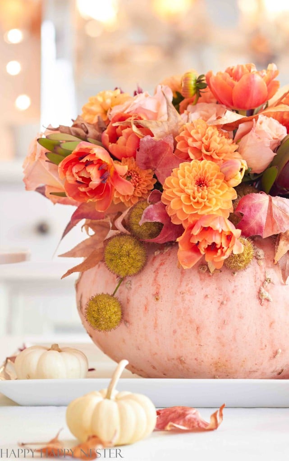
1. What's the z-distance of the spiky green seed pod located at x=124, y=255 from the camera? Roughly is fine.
In camera coordinates, the spiky green seed pod located at x=124, y=255 has a depth of 0.81 m.
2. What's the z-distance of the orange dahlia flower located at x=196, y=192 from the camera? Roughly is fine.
In camera coordinates, the orange dahlia flower located at x=196, y=192 has a depth of 0.75 m.
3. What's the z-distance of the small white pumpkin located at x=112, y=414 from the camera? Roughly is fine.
In camera coordinates, the small white pumpkin located at x=112, y=414 has a depth of 0.63 m.
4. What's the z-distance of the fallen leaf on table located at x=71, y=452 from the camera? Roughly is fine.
In camera coordinates, the fallen leaf on table located at x=71, y=452 has a depth of 0.64 m.
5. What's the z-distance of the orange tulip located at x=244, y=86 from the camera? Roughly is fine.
In camera coordinates, the orange tulip located at x=244, y=86 has a depth of 0.83 m.
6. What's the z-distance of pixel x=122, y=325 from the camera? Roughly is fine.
In camera coordinates, pixel x=122, y=325 has a depth of 0.83 m.
